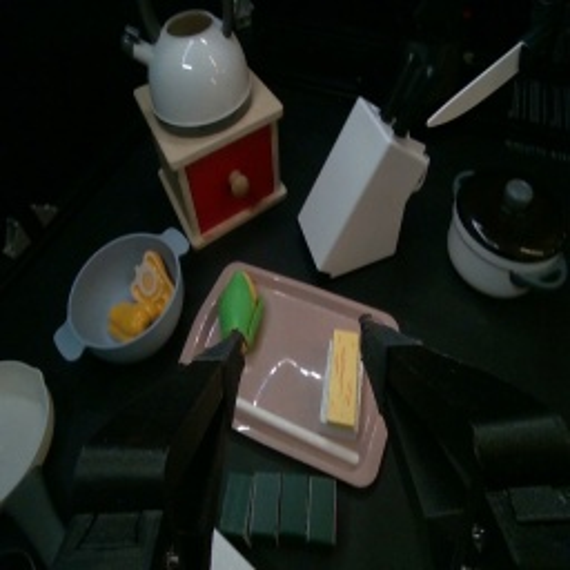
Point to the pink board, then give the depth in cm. <301, 368>, 37.4 centimeters
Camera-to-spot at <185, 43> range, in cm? 37.7 centimeters.
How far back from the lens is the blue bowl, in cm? 41.8 centimeters.
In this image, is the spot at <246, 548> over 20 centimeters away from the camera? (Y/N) Y.
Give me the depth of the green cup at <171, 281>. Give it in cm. I can't tell, because I don't see any green cup.
